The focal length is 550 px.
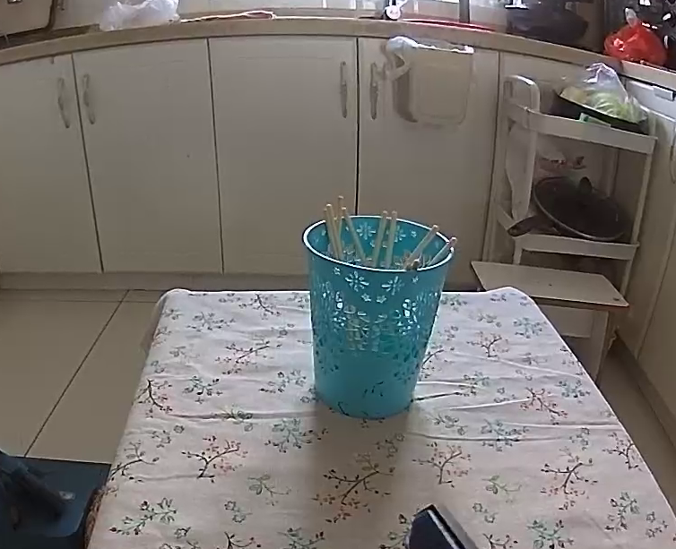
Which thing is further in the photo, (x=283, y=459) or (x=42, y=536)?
(x=42, y=536)

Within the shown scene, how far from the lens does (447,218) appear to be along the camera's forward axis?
1.517 m

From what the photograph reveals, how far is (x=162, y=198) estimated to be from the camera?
1.468 m

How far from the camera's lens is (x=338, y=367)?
0.497 m

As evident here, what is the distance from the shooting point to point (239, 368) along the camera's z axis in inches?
22.45

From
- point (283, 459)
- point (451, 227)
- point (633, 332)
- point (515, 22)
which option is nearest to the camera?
point (283, 459)

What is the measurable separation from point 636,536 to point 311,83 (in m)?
1.229

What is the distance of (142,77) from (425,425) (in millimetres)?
1191

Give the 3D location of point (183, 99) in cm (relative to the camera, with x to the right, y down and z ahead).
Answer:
(-37.7, -46.4, 135.3)

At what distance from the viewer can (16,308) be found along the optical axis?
4.861 feet

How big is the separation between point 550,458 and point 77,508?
29.66 inches

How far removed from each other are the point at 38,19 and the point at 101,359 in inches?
48.02

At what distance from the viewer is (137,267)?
156.1cm

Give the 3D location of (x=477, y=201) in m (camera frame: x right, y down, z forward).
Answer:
(0.392, -0.204, 1.496)

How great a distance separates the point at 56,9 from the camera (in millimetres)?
1612

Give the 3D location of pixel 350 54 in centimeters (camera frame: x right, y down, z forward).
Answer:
(5.7, -55.3, 132.5)

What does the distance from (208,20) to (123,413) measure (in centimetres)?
98.6

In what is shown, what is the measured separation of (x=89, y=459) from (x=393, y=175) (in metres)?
1.026

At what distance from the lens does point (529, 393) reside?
1.858 feet

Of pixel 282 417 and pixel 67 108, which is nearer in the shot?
pixel 282 417

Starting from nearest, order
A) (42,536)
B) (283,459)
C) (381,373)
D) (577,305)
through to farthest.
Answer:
1. (283,459)
2. (381,373)
3. (42,536)
4. (577,305)

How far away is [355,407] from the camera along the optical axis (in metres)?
0.509

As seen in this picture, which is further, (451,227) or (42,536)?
(451,227)
